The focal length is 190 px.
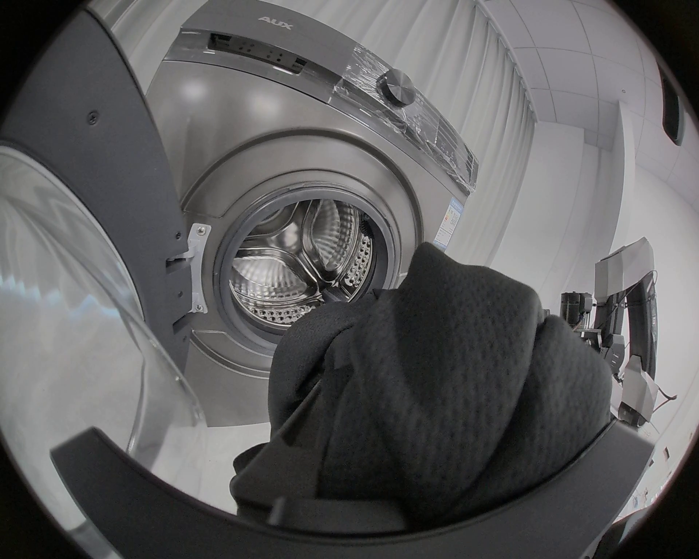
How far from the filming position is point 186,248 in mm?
159

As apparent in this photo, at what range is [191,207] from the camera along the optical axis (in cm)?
18.0

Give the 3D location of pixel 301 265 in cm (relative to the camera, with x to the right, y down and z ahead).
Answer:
(-15.7, -4.7, 61.0)

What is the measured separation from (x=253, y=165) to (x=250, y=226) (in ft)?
0.259

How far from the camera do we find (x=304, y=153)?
0.217 m

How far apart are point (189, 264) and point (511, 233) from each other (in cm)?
271.7

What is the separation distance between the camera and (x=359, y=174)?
26.7cm

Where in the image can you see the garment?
(437, 393)

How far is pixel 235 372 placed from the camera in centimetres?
31.3

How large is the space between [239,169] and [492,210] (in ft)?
6.846

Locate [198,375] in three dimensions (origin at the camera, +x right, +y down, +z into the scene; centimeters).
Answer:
(-28.8, 18.4, 27.7)

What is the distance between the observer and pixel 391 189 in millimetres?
303

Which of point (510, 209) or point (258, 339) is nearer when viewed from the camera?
point (258, 339)

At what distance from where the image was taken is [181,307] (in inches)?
6.73

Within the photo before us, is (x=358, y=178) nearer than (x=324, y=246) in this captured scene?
Yes

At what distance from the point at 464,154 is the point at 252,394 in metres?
0.721

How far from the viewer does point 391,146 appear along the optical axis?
0.253m

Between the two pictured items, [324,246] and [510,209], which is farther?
[510,209]
